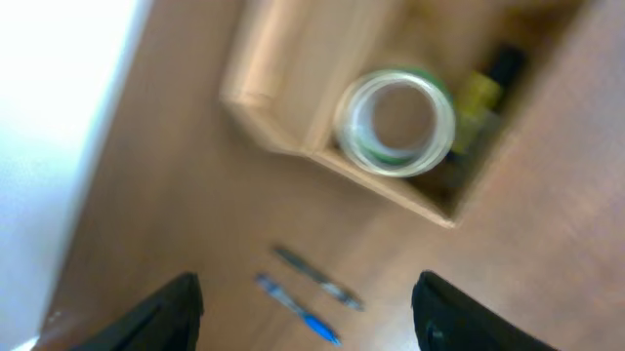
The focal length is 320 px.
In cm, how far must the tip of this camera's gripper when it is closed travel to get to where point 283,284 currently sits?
37.3

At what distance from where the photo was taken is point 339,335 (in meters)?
0.43

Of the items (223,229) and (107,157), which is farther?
(107,157)

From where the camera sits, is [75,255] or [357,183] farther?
[75,255]

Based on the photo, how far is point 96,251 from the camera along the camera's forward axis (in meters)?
0.58

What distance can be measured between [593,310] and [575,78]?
23.5 cm

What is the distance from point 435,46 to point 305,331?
39.9cm

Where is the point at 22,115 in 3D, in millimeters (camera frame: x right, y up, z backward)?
(-361, 76, -390)

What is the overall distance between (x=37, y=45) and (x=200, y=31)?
7.29 inches

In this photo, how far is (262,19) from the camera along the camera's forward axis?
0.36 metres

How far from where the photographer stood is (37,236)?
523 mm

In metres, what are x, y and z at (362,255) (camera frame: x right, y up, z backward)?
(0.062, -0.100, -0.400)

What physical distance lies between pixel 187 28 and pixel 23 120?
9.38 inches

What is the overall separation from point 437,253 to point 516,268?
81mm

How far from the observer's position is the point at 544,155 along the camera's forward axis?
0.32 m

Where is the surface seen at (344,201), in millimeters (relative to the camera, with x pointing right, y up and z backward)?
(39, -31, -399)

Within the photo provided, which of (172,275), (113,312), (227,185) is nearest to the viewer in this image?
(227,185)

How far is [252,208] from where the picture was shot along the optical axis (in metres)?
0.45

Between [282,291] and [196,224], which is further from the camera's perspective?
[196,224]

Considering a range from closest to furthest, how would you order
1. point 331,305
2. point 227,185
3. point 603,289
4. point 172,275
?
point 603,289 → point 331,305 → point 227,185 → point 172,275

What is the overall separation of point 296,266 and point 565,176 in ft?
1.07

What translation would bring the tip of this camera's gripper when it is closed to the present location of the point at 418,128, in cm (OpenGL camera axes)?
(11.9, 8.8, -26.0)

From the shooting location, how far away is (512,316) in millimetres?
348

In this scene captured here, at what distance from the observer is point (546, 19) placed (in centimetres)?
30.2

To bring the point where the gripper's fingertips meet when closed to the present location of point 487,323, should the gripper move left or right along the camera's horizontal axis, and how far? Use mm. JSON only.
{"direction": "right", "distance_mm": 36}

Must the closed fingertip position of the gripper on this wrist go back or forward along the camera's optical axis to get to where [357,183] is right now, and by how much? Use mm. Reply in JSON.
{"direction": "forward", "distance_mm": 294}

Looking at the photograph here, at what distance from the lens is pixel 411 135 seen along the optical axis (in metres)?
0.36
